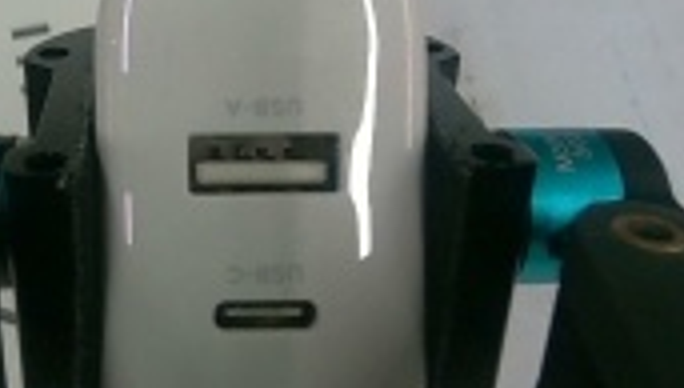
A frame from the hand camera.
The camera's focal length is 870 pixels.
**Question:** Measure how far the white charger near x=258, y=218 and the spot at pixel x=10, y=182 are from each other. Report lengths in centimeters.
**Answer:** 3cm

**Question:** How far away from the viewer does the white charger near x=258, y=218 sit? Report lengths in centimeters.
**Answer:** 9cm

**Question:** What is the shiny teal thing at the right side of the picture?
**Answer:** It is a teal metallic cylinder with pale lettering on it.

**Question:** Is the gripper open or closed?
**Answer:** The black jaws are partly open, with a pale object between them.

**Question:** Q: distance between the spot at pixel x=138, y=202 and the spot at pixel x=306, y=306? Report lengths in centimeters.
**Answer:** 2cm

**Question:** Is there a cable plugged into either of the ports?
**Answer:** No, both ports are empty.

